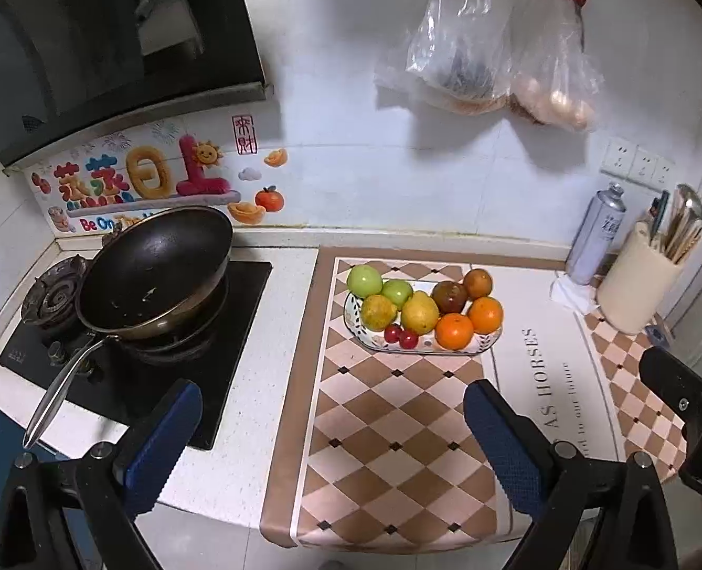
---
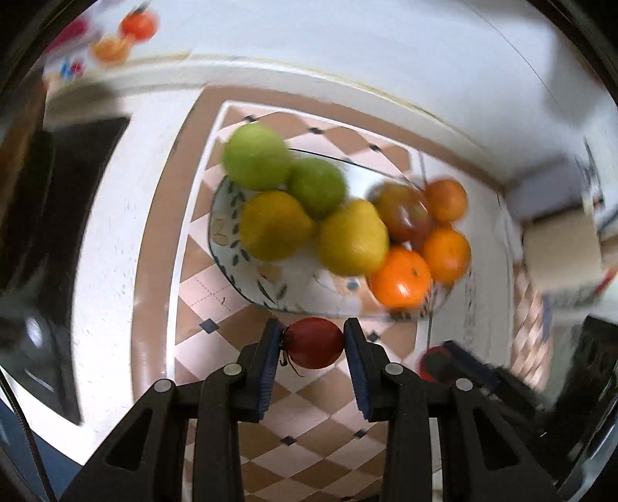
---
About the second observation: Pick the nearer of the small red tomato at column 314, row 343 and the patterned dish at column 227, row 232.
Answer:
The small red tomato.
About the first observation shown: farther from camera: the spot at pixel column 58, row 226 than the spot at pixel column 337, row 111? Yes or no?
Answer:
Yes.
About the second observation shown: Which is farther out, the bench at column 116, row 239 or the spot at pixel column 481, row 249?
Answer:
The spot at pixel column 481, row 249.
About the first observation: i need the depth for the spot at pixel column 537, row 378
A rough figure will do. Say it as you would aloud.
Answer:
Four hundred sixty-five millimetres.
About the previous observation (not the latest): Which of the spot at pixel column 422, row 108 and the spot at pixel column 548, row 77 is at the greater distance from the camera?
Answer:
The spot at pixel column 422, row 108.
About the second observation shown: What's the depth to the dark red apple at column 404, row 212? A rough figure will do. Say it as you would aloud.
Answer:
Two hundred four millimetres.
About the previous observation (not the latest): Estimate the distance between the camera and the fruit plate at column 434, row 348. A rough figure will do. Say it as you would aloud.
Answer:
Five hundred two millimetres.
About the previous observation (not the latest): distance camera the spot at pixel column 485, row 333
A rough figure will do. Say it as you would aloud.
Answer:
Five hundred four millimetres.
